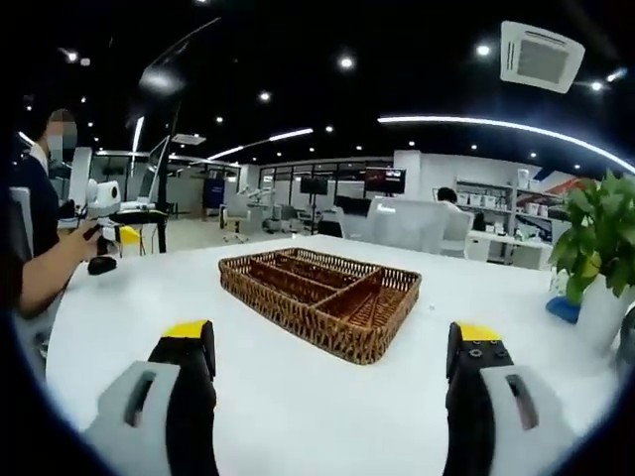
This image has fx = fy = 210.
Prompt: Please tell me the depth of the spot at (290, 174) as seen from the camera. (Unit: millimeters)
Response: The camera is 5345 mm from the spot at (290, 174).

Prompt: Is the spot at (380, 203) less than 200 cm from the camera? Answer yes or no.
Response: yes

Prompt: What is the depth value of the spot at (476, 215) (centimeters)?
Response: Looks like 375.6 cm.

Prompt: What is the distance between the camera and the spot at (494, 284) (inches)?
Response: Around 19.1 in.

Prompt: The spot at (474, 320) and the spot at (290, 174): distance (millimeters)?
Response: Close to 5467 mm.

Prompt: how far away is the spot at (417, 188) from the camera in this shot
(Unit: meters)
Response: Maybe 4.497 m.

